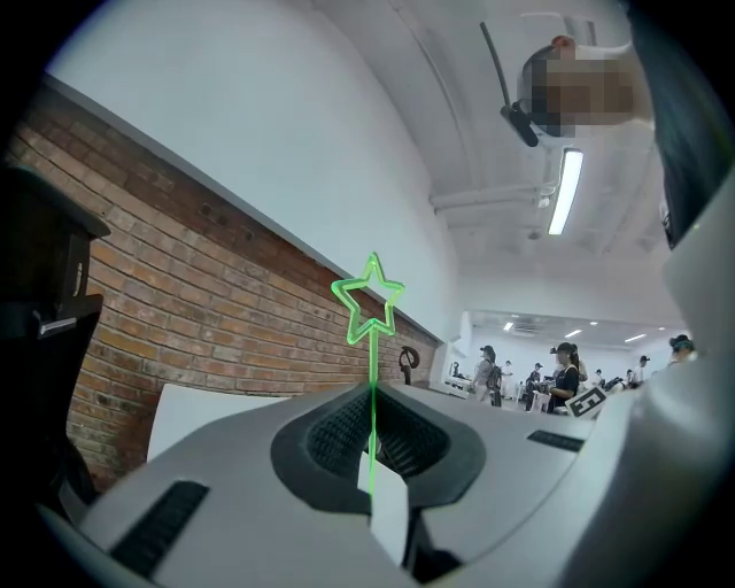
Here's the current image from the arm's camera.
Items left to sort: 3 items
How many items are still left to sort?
There are 3 items left to sort.
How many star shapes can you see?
Just one
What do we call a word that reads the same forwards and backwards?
It is called a palindrome.
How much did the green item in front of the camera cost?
I can't tell its price from the photo.
Determine the distance from the green star stick at (370, 309) to the spot at (283, 142).
1.10 m
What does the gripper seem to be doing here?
Holding a star-topped wand
Say the depth of the green star stick at (370, 309).
1.28 m
